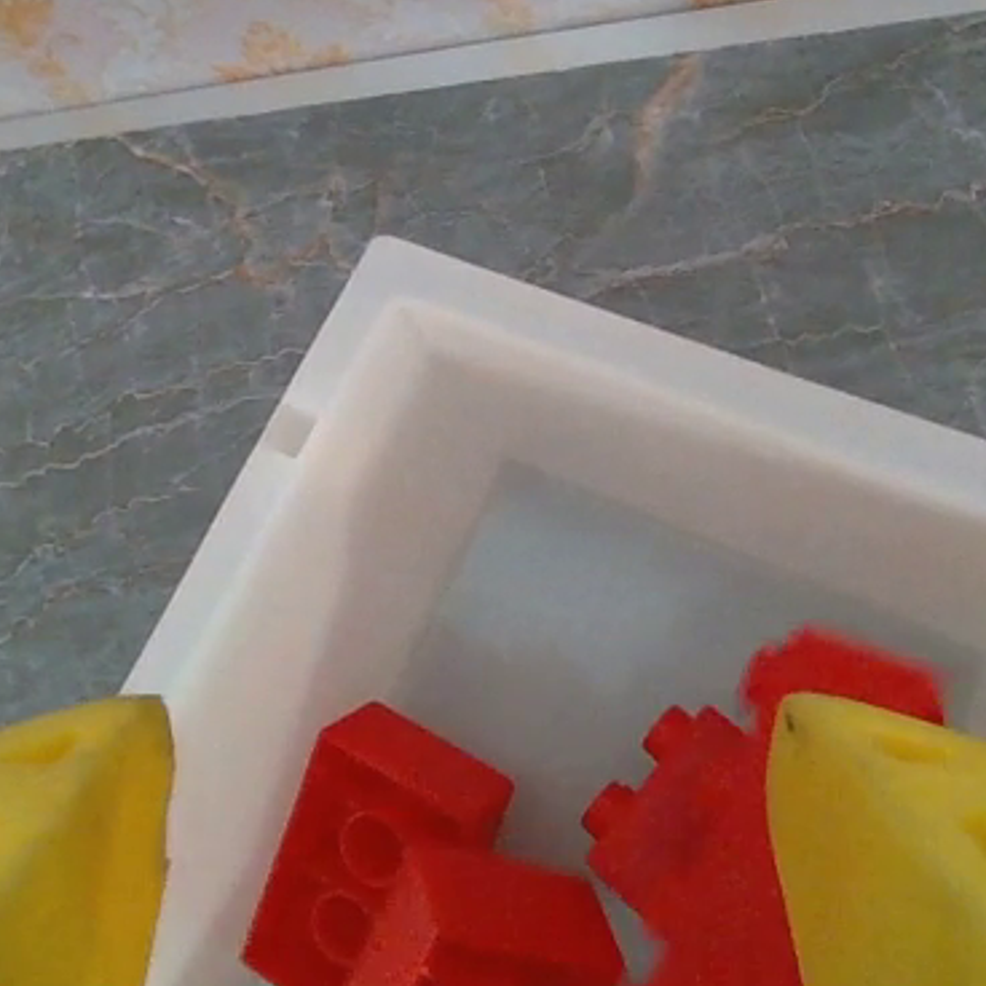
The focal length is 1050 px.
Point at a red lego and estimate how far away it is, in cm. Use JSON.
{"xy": [480, 925], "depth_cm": 15.1}
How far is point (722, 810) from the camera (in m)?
0.14
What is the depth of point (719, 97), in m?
0.26
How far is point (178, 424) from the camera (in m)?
0.26
